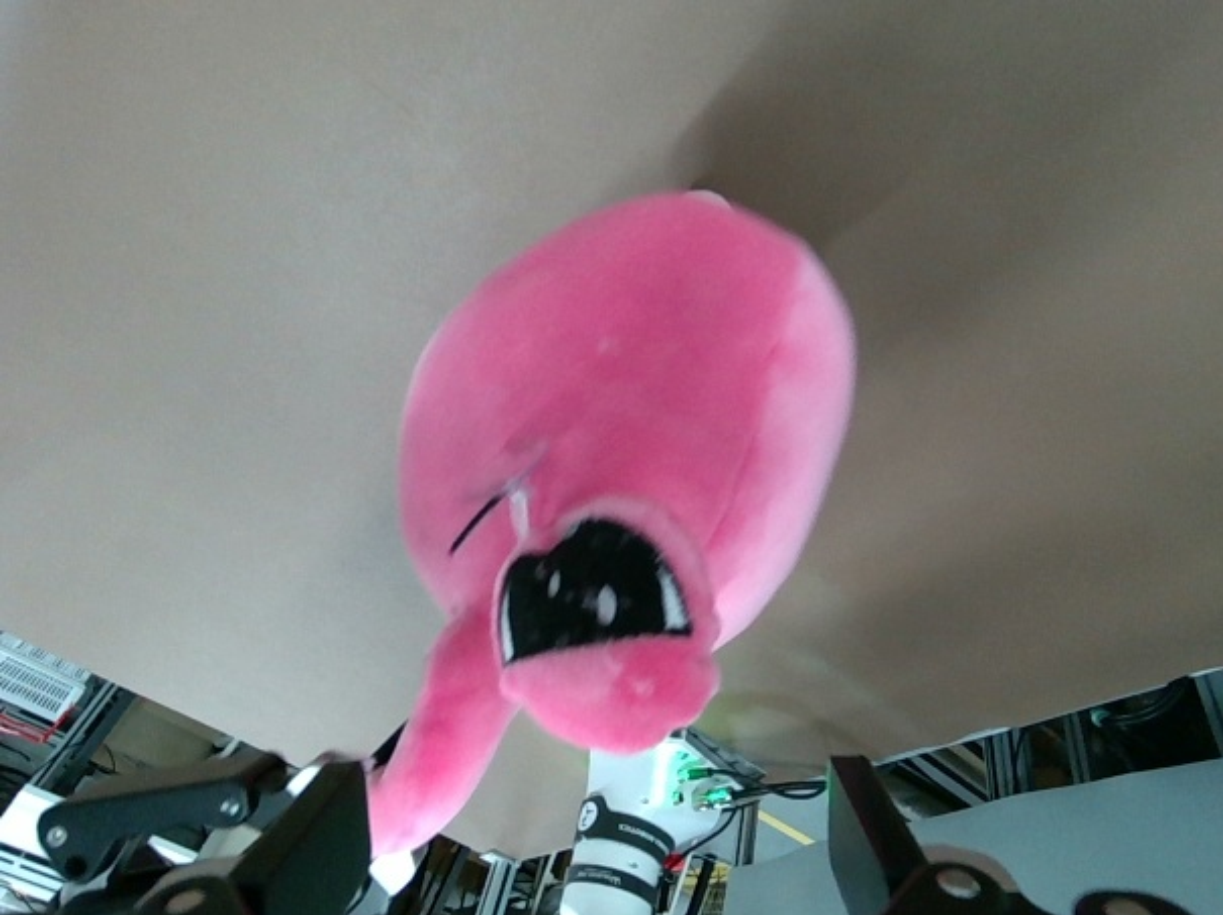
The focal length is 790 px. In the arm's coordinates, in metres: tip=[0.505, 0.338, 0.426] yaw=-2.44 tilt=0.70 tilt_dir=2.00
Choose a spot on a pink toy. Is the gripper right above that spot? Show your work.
Pink toy: pixel (627, 415)
Going straight down, the gripper lands at: (624, 684)
Offset right in the image ≈ -0.020 m
Offset up in the image ≈ 0.005 m
Image right, in the arm's axes = (cos(yaw), sin(yaw)) = (cos(-2.44), sin(-2.44)) = (-0.764, -0.645)
Image up, in the arm's axes = (-sin(yaw), cos(yaw)) = (0.645, -0.764)
Move = offset right * image right + offset up * image up = -0.020 * (-0.764, -0.645) + 0.005 * (0.645, -0.764) = (0.019, 0.009) m
Goal = tip + move = (0.505, 0.338) + (0.019, 0.009) = (0.524, 0.347) m
Length of the move = sqrt(0.019^2 + 0.009^2) = 0.021 m
Lined up (within 0.02 m)? 0.021 >= 0.02, so no
